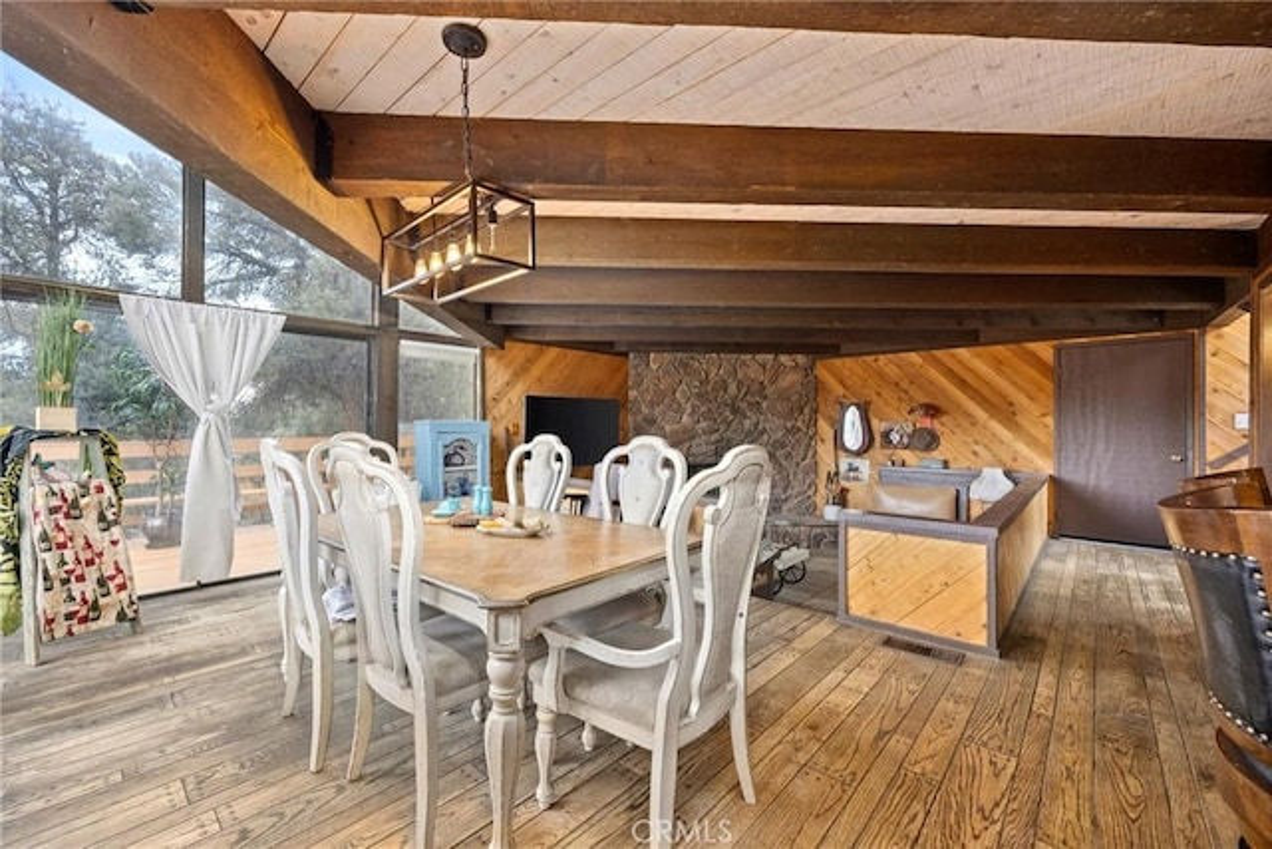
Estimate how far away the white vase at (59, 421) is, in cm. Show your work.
Endpoints: (34, 418), (78, 419)
Real size: about 22.6 cm
Size in pixels = sqrt((78 - 34)^2 + (419 - 418)^2) = 44 px
Focal length: about 560 px
Depth = focal length * real size / size in pixels = 560 * 22.6 / 44 = 287.6 cm
